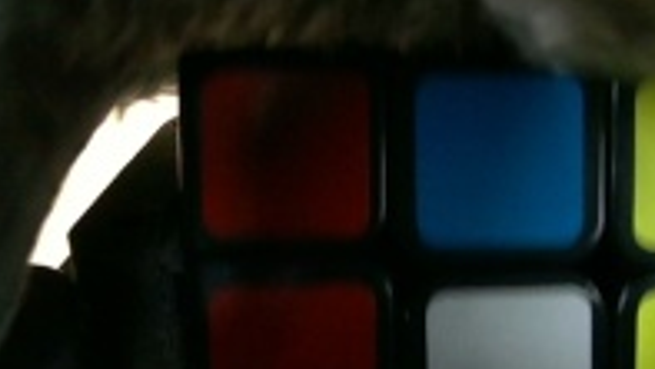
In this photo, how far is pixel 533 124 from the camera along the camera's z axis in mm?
67

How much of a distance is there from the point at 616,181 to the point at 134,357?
5.4 centimetres

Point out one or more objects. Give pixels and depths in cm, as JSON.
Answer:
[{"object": "colour cube", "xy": [503, 300], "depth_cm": 6.9}]

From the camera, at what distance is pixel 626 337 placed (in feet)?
0.223

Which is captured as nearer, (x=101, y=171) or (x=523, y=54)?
(x=523, y=54)

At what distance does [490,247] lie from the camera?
0.068 m

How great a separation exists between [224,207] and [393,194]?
1.6 cm

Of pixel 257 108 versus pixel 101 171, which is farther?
pixel 101 171

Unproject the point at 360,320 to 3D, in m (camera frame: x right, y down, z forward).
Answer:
(0.003, 0.013, 0.070)

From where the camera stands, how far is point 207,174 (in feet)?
0.232

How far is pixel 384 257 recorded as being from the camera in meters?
0.069

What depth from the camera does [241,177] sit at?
7.0 cm

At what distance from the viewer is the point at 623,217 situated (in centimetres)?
6.7

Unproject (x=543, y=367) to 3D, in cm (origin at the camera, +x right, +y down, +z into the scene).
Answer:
(2.1, 1.8, 6.9)

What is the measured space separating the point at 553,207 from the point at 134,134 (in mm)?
180

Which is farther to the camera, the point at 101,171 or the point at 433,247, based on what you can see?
the point at 101,171

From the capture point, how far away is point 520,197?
0.068 meters
